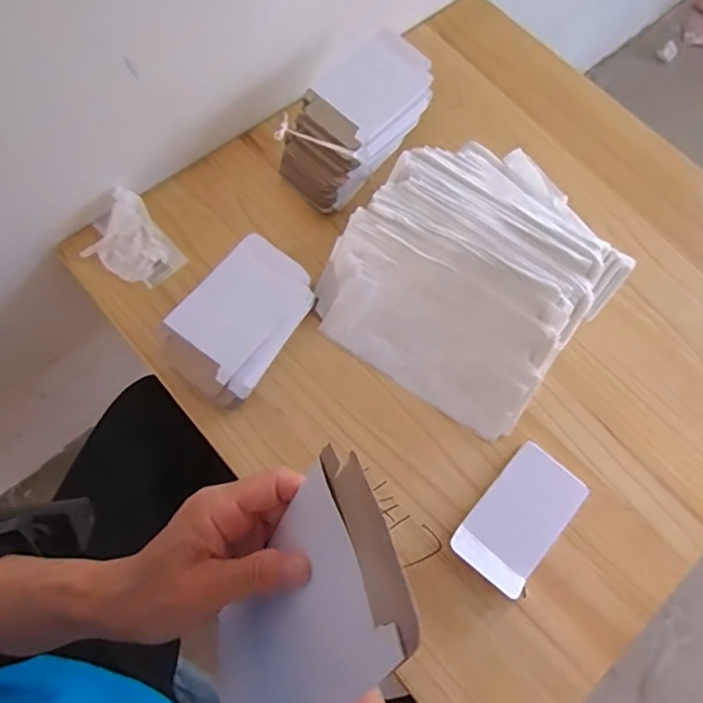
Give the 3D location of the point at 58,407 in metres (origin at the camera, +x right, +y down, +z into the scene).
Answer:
(-0.501, 0.096, 0.970)

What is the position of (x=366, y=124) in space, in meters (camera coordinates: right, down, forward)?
(0.019, -0.277, 0.694)

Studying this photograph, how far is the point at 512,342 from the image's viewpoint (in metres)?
0.634

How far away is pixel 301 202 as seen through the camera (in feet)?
2.444

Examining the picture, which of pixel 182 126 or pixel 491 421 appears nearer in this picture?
pixel 491 421

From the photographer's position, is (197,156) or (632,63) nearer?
(197,156)

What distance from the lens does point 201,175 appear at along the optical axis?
0.757 meters

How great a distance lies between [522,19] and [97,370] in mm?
1034

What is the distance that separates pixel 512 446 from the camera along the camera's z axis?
0.637 meters

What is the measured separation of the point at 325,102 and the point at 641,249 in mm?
446

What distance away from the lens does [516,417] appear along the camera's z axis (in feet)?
2.094

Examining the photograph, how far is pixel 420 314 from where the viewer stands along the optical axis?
659mm

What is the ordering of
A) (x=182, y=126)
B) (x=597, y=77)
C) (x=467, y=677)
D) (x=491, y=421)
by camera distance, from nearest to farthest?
1. (x=467, y=677)
2. (x=491, y=421)
3. (x=182, y=126)
4. (x=597, y=77)

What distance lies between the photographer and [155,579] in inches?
11.05

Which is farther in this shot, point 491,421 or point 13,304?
point 13,304

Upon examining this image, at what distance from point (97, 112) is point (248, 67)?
21.3 centimetres

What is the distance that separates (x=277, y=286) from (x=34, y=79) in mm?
304

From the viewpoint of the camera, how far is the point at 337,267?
0.669m

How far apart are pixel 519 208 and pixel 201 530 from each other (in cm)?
55.2

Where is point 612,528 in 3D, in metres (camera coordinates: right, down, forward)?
(0.279, 0.188, 0.607)

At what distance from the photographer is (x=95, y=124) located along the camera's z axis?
24.70 inches

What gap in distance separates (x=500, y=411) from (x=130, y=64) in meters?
0.551

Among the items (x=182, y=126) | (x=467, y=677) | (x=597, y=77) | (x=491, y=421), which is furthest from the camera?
(x=597, y=77)
